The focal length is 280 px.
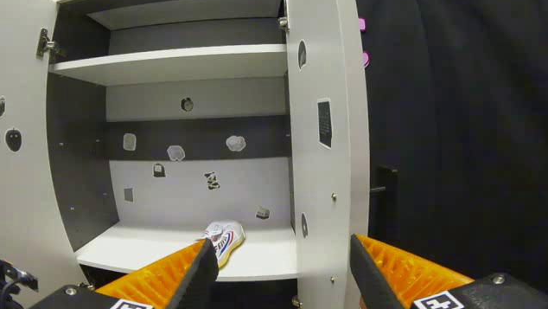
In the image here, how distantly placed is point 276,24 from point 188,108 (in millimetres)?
350

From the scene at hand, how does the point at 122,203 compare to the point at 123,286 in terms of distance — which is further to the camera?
the point at 122,203

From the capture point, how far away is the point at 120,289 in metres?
0.093

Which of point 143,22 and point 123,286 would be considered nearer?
point 123,286

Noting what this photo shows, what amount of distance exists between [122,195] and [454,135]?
3.757 ft

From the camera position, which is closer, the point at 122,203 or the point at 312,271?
the point at 312,271

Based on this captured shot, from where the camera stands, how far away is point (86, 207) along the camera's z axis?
21.55 inches

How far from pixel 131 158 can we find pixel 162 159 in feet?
0.302

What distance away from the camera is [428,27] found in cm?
92.0

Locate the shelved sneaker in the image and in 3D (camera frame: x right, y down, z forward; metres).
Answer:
[225,237], at (-0.104, 0.207, 0.571)

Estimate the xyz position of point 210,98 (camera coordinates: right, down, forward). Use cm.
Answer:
(-16.8, -16.4, 69.6)

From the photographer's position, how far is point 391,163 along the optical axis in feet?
2.949

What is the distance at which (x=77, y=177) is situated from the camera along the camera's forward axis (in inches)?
20.65

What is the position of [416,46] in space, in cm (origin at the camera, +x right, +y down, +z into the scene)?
(55.6, -45.5, 88.8)

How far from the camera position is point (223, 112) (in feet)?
2.310

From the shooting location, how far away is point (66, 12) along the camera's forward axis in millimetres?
401

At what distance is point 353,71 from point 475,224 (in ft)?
3.256

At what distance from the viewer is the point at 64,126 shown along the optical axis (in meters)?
0.476
